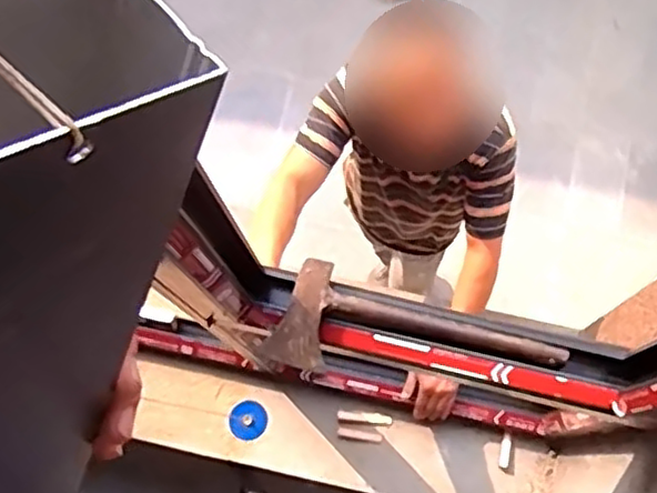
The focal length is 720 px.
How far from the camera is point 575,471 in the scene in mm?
1455

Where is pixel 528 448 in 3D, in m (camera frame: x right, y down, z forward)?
(0.439, 0.441, 1.542)

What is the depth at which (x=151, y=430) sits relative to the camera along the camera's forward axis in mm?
1595

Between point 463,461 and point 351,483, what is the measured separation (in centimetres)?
25.5

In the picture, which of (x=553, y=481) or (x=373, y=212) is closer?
(x=553, y=481)

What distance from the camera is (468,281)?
154.5 cm

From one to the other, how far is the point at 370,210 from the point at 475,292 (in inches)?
16.16

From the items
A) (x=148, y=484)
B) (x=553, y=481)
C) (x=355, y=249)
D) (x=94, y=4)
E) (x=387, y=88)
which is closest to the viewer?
(x=94, y=4)

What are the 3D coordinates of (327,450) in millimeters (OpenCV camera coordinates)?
(0, 457, 1604)

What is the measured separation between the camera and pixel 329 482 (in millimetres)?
1587

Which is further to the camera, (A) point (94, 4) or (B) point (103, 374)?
(B) point (103, 374)

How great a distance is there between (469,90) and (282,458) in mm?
893

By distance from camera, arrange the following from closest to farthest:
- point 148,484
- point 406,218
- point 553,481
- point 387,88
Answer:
point 387,88 < point 553,481 < point 406,218 < point 148,484

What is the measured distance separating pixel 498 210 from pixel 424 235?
0.389 m

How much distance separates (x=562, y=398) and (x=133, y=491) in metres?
1.476

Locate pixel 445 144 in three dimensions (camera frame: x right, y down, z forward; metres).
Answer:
(0.237, -0.205, 1.444)

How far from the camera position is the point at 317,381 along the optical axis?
5.166 ft

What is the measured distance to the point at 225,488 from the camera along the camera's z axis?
2022mm

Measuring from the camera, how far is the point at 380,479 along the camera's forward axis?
1586 mm

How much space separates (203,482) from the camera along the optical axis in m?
2.022

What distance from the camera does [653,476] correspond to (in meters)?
0.967
